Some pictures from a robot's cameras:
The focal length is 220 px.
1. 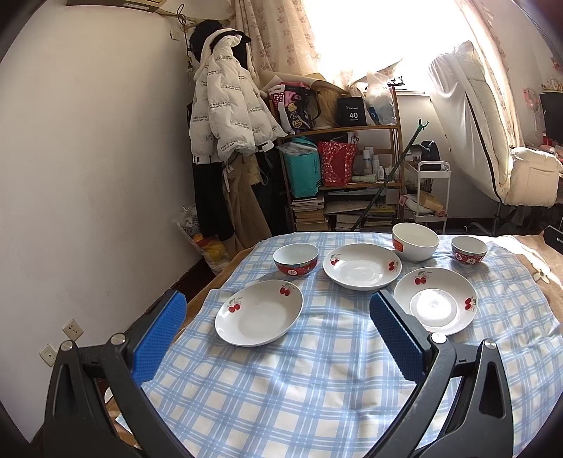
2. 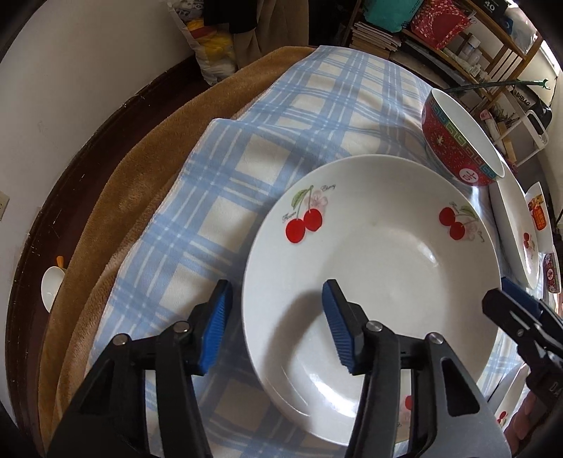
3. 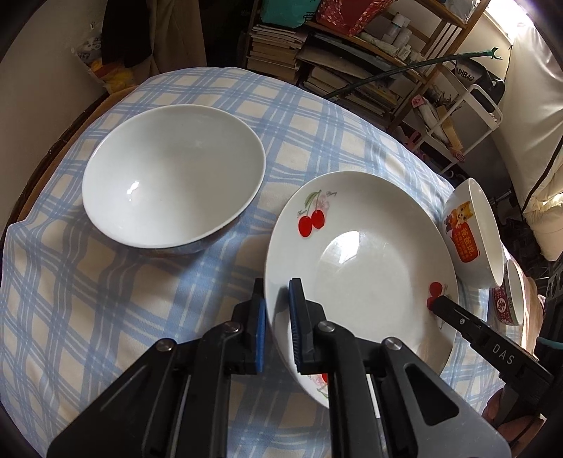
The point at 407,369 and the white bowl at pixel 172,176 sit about 17.8 cm from each other.
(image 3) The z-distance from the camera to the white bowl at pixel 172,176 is 14.6 cm.
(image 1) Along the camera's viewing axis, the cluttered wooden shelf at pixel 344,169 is 111.0 cm out.
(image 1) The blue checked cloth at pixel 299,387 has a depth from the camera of 25.8 cm.
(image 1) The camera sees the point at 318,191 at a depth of 119.4 cm.
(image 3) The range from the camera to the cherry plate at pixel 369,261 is 16.6 cm.
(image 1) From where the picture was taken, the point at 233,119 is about 82.5 cm away.
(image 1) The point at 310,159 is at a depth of 109.2 cm.
